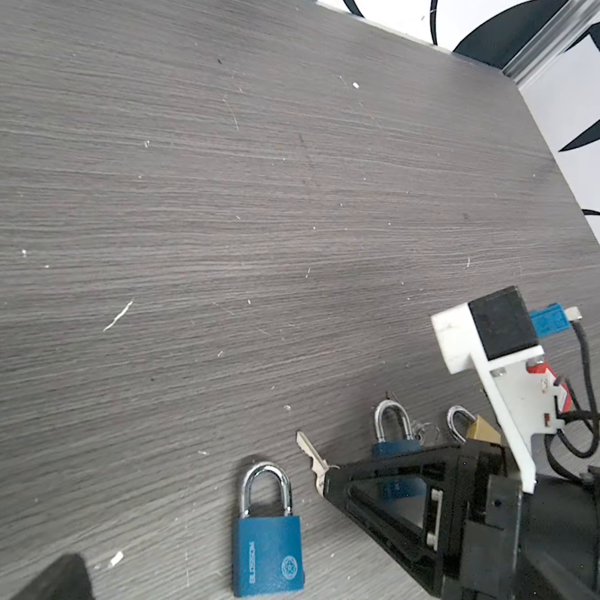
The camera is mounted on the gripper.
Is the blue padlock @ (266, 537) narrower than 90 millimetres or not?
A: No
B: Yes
B
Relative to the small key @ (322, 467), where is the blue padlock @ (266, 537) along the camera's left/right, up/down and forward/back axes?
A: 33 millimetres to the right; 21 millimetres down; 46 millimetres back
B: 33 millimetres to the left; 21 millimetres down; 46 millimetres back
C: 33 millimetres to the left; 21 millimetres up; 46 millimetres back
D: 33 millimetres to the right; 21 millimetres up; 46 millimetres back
B
